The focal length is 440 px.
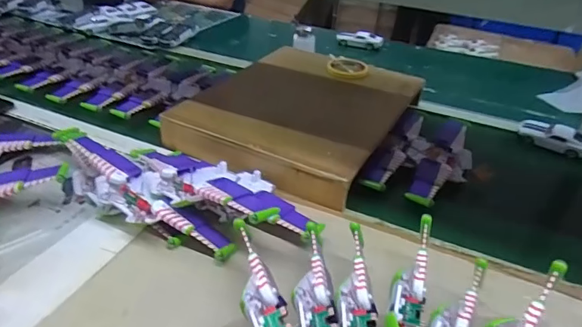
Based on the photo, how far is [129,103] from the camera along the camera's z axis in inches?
34.78

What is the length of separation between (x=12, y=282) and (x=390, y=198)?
530mm

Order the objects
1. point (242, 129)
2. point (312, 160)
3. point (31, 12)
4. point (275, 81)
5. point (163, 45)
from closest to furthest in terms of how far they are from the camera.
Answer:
point (312, 160) < point (242, 129) < point (275, 81) < point (163, 45) < point (31, 12)

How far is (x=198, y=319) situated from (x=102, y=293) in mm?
117

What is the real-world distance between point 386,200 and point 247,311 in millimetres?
363

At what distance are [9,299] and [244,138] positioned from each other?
389 mm

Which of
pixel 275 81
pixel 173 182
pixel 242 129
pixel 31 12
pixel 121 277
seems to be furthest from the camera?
pixel 31 12

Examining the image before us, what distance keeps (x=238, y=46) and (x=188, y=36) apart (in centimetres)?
16.1

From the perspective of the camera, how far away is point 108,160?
2.043 feet

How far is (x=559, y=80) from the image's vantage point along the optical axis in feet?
3.68

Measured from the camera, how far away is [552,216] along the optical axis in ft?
3.22

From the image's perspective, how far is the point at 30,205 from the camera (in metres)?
0.64

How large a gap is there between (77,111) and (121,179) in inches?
14.04

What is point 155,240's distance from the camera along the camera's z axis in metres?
0.60

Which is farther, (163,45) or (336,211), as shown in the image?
(163,45)

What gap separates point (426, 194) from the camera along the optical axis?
679 millimetres

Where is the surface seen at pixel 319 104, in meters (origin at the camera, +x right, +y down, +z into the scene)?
(0.056, -0.117, 0.876)

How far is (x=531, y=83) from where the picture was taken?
3.609ft

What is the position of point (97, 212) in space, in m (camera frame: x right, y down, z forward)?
(-0.275, 0.069, 0.631)

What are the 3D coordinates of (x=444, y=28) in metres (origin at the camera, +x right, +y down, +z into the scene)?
(0.669, -0.586, 1.930)

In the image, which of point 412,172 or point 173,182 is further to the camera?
point 412,172

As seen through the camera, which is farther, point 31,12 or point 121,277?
point 31,12

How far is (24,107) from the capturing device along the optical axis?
890 millimetres
